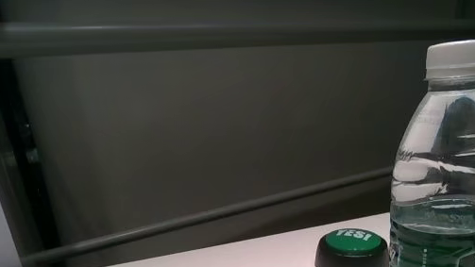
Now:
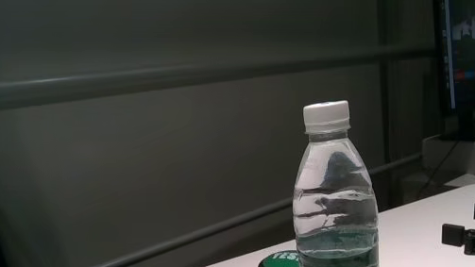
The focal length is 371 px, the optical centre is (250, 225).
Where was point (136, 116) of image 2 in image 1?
[193, 77]
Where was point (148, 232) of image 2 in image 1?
[194, 199]
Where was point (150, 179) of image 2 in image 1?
[201, 145]
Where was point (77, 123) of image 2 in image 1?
[134, 78]
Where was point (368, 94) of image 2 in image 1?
hidden
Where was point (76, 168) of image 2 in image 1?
[129, 126]
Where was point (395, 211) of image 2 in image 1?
hidden
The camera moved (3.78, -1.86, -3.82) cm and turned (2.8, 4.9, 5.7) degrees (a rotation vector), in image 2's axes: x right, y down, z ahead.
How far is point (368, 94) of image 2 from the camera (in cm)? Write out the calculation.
In image 1: hidden, so can't triangulate
Depth ~ 123.5 cm
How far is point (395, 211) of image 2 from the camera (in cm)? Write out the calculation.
In image 1: hidden, so can't triangulate
Depth ~ 68.6 cm
